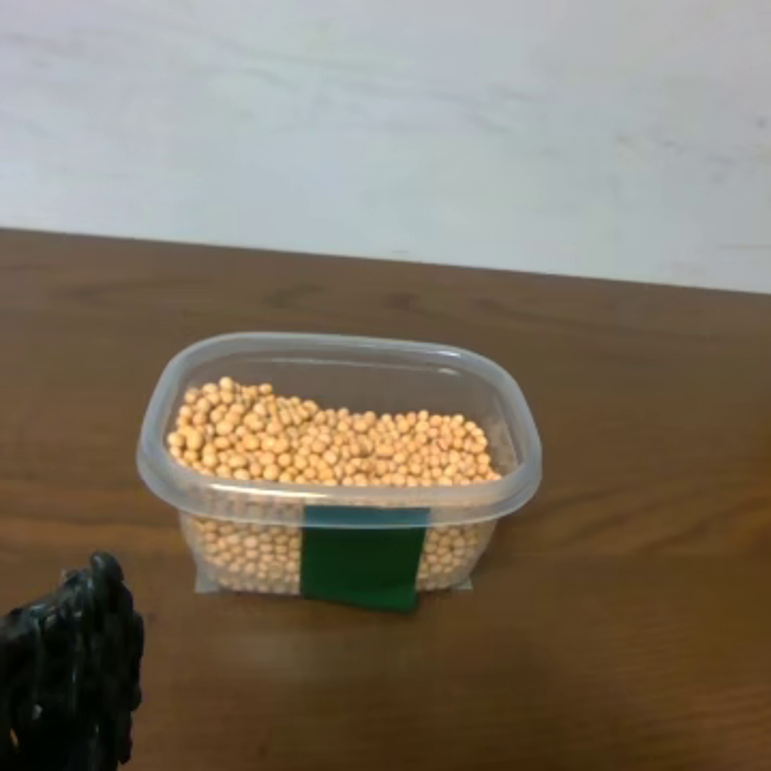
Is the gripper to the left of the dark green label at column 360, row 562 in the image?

Nope

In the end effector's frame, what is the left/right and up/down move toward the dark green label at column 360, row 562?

Left by 45 millimetres / down by 108 millimetres

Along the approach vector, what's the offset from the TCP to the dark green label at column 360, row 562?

149 millimetres

